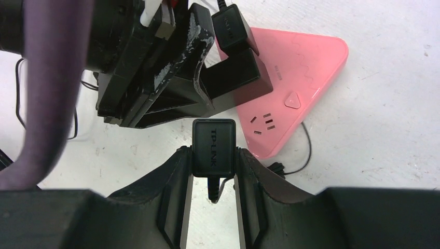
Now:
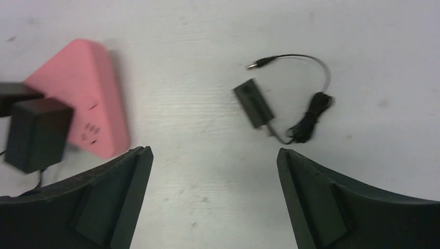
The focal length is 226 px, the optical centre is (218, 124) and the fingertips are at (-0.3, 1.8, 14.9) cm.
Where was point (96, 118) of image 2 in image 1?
[281, 118]
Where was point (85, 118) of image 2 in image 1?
[273, 108]
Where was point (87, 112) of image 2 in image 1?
[280, 106]
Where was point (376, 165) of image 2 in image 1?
out of view
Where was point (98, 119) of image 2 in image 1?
[282, 120]
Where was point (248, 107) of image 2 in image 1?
out of view
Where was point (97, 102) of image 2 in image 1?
[298, 107]
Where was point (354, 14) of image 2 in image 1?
out of view
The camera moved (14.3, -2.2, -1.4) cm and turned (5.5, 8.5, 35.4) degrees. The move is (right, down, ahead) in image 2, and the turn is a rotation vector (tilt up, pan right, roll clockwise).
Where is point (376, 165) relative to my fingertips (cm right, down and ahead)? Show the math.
Match in image 1: out of view, so can't triangulate
Depth by eye ≈ 25.4 cm
Right of the camera ≈ 18.1 cm
Down from the camera ≈ 4.7 cm
From the fingertips = (right, down, depth) − fingertips = (18.1, 4.7, 25.4) − (-0.3, 1.8, 14.9) = (18.4, 2.9, 10.5) cm
Would closing now pinch that exact spot? no
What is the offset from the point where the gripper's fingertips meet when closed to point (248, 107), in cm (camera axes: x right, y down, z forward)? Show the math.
Match in image 1: out of view, so can't triangulate
Depth by eye ≈ 23.6 cm
Right of the camera = (x − centre x) × depth ÷ focal length = (248 − 218) × 23.6 ÷ 226 = 3.1 cm
Down from the camera = (y − centre y) × depth ÷ focal length = (107 − 124) × 23.6 ÷ 226 = -1.8 cm
From the fingertips = (right, down, depth) − fingertips = (3.1, -1.8, 23.6) − (-0.3, 1.8, 14.9) = (3.4, -3.6, 8.7) cm
Would closing now pinch that exact spot? no
